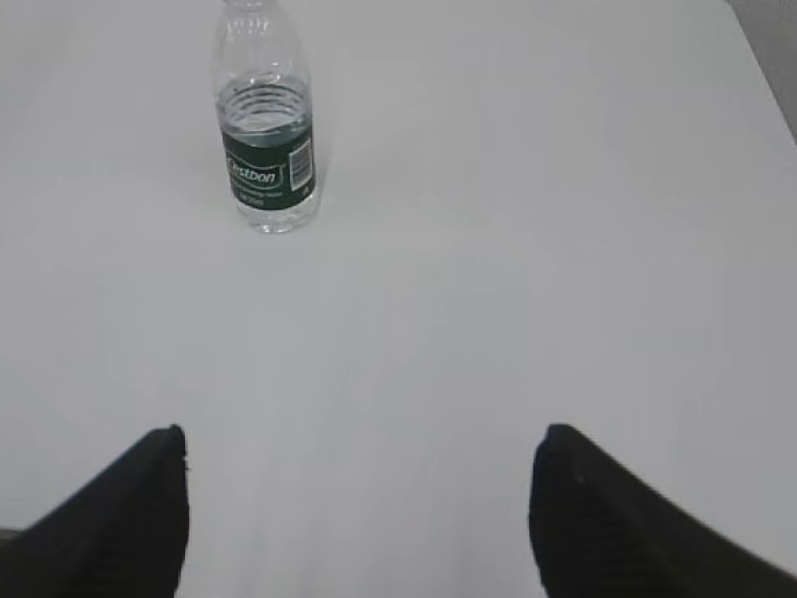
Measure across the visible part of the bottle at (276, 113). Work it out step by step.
Physical span ~ 5.6 cm
Edges: (219, 120), (312, 109)
Span in the image = sqrt((312 - 219)**2 + (120 - 109)**2) = 94 px
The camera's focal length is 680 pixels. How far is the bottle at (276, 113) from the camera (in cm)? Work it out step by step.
Distance = focal length * physical span / span in the image = 680 * 5.6 / 94 = 40.5 cm
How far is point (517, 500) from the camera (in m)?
0.350
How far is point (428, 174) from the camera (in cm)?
50.4
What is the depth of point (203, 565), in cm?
32.9
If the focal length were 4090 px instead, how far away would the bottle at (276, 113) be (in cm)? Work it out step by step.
Distance = focal length * physical span / span in the image = 4090 * 5.6 / 94 = 243.7 cm
